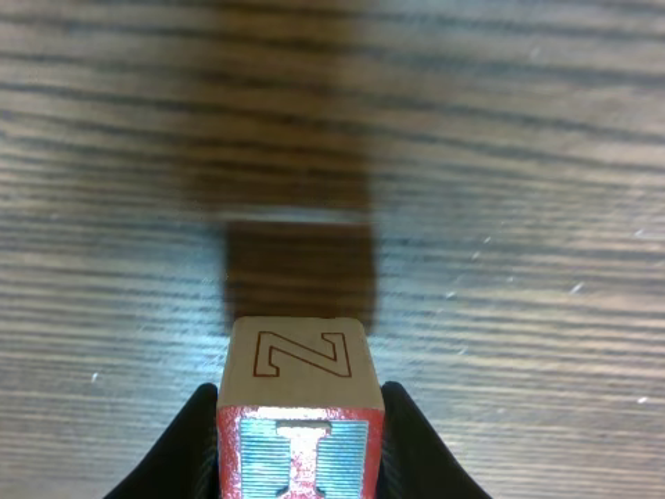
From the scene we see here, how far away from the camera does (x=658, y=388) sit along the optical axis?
12.3cm

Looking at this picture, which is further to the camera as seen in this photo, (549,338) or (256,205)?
(549,338)

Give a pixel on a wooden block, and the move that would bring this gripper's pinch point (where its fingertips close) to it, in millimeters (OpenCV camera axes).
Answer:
(301, 355), offset (3, -13, -4)

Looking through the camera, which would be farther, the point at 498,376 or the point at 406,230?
the point at 498,376

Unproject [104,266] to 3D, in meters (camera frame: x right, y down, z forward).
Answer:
(-0.050, 0.004, 0.094)

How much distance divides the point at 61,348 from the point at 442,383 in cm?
9.6

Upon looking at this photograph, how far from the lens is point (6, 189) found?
3.32 inches

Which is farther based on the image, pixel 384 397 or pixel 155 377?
pixel 155 377

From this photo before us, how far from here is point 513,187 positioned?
9.2 cm

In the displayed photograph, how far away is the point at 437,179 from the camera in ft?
0.295

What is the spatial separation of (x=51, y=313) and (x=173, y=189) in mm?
46

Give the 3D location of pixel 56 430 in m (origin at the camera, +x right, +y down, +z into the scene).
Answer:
(-0.078, 0.051, 0.119)

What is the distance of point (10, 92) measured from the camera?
0.076 metres

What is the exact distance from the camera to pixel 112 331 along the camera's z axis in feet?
0.339

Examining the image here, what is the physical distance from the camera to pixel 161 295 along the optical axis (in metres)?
0.099

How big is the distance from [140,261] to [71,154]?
0.026 meters

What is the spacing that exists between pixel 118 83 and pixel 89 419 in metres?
0.091

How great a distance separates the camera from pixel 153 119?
8.0 centimetres
